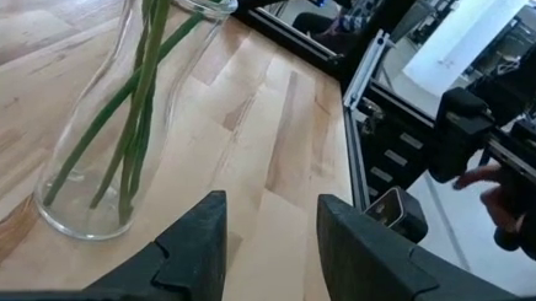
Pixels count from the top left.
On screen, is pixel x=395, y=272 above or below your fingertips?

In the picture, pixel x=395, y=272 is below the fingertips.

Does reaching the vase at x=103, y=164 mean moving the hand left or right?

Left!

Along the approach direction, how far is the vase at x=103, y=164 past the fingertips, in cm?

Estimated 9.0cm.

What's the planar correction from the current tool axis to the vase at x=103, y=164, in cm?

Go 8.0cm to the left and 2.3cm down.

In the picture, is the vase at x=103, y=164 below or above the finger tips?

The vase at x=103, y=164 appears above the finger tips in the picture.

